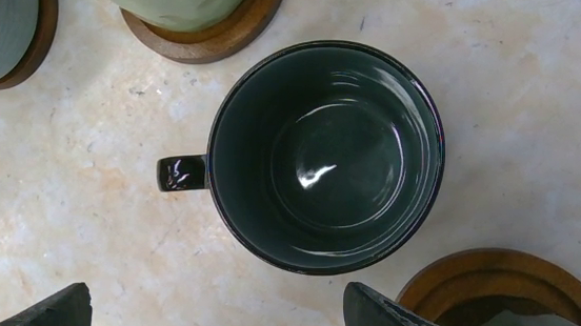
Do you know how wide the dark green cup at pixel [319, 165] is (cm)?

8.9

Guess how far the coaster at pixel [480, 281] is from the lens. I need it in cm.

23.8

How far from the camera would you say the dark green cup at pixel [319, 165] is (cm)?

25.5

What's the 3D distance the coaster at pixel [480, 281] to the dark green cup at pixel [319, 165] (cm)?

10.5

